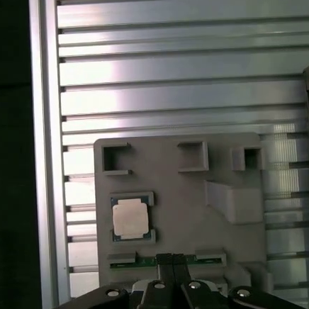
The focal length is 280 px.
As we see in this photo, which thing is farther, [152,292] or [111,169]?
[111,169]

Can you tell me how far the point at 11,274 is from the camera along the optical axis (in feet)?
3.82

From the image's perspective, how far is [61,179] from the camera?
0.37 metres

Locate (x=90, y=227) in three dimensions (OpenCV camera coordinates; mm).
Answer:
(-84, 96, 369)

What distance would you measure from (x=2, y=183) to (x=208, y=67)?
1.11m

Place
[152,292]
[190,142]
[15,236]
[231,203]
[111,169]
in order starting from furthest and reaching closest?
[15,236]
[111,169]
[190,142]
[231,203]
[152,292]

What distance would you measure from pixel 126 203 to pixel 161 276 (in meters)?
0.22

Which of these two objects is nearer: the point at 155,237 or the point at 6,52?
the point at 155,237

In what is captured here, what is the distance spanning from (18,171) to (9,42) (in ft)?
1.85

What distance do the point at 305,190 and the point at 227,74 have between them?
18.8 cm

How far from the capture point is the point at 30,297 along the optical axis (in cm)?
115.9

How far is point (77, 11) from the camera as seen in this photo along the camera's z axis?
0.38 m

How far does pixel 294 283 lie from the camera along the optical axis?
1.206 feet

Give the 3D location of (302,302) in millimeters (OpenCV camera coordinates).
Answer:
(195, 196, 366)

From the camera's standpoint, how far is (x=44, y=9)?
14.97 inches

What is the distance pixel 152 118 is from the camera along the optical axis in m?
0.38

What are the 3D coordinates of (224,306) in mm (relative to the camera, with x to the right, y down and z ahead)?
(24, 52, 95)

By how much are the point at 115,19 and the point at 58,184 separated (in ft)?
0.77

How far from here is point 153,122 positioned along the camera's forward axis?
1.233 ft

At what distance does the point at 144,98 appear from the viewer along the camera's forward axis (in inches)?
14.83

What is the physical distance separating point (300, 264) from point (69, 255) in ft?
1.00

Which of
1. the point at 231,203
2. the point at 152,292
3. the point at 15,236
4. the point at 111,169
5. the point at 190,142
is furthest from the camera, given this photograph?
the point at 15,236

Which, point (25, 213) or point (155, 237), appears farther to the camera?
point (25, 213)
